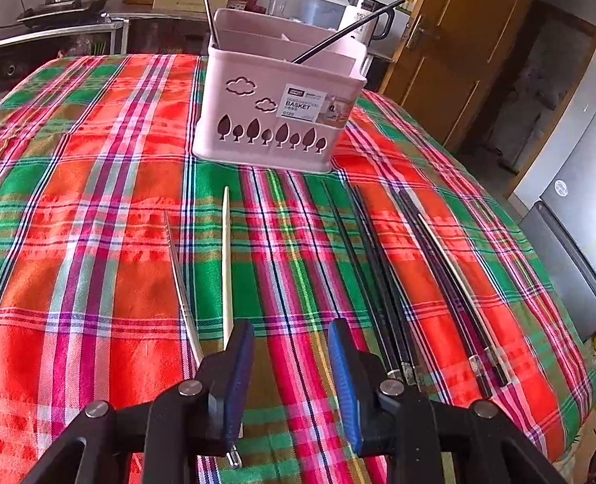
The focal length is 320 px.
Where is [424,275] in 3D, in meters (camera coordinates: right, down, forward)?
(0.112, 0.029, 0.261)

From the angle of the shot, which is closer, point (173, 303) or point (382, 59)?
point (173, 303)

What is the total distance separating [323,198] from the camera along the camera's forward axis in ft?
0.969

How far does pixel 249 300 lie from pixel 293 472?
0.109m

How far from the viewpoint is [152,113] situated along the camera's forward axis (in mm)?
320

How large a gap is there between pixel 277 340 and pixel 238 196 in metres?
0.132

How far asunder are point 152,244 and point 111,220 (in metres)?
0.041

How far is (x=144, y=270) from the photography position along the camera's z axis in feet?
0.610

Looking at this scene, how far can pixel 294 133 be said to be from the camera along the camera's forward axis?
0.957ft

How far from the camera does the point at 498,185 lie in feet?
8.731

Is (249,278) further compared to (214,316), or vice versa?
(249,278)

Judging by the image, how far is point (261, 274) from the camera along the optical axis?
21.5 centimetres

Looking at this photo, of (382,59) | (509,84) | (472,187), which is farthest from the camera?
(509,84)

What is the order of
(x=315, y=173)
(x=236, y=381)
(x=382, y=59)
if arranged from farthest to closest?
(x=382, y=59), (x=315, y=173), (x=236, y=381)

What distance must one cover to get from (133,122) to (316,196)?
0.219 m

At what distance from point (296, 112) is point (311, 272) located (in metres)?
0.149

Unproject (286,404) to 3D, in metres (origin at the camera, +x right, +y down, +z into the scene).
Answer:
(-0.006, 0.089, 0.157)

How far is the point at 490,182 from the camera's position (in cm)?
261.3

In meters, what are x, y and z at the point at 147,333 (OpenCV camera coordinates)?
(-0.085, 0.052, 0.160)

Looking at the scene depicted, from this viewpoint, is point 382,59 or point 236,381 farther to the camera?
point 382,59

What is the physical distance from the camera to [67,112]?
0.283 metres

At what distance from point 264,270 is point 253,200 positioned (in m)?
0.075

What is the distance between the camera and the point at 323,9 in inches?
45.28
